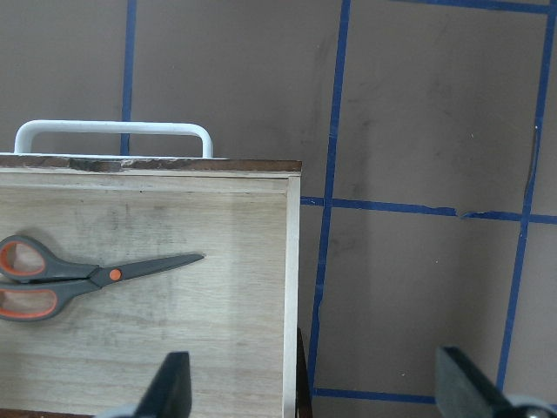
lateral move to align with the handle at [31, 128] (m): left: 0.224
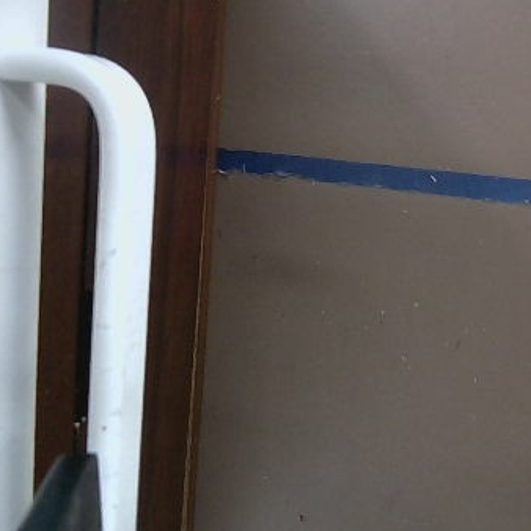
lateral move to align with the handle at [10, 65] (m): left: 0.063
